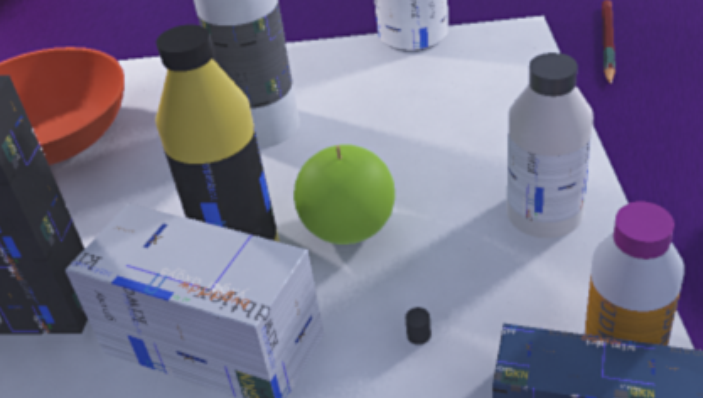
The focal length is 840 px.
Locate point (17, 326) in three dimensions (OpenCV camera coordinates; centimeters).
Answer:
(-21.1, 8.0, 55.7)

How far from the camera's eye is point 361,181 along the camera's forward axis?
54.9 centimetres

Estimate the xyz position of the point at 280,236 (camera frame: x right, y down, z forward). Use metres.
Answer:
(-0.050, 0.026, 0.603)

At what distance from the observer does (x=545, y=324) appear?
520mm

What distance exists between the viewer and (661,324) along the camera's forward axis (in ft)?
1.482

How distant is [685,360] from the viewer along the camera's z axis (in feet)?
1.452

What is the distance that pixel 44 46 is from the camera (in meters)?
0.835

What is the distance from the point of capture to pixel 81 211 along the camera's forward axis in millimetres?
646

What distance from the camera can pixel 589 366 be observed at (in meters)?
0.447

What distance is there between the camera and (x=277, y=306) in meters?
0.463

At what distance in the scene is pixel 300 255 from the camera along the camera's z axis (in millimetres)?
479
